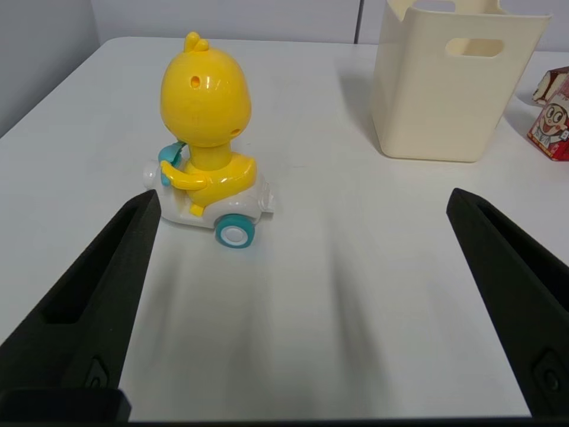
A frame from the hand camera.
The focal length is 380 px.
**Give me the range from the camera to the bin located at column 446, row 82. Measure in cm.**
29.4 cm

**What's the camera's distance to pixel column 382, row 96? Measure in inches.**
13.7 in

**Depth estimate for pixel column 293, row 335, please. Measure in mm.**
207 mm

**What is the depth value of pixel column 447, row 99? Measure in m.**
0.303 m

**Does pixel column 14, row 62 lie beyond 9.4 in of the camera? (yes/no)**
yes

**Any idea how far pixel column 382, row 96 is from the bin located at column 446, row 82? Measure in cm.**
6.5 cm

